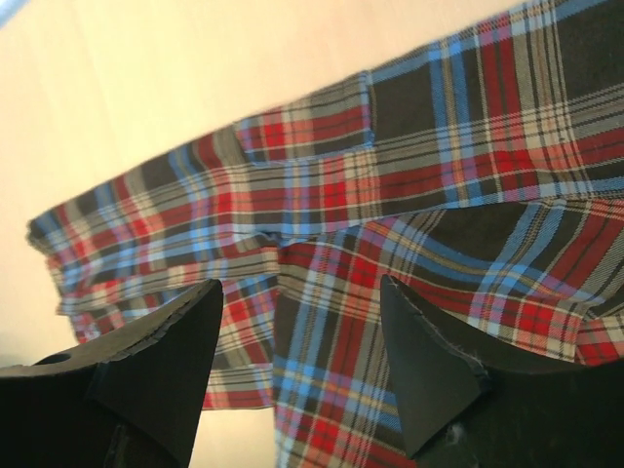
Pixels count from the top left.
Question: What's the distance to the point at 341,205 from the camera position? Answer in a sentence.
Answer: In this image, the depth of the point at 341,205 is roughly 276 mm.

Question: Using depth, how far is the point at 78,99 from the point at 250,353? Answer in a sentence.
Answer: The point at 78,99 and the point at 250,353 are 332 mm apart.

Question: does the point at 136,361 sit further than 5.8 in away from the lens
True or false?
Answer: false

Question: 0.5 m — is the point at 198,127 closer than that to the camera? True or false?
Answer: true

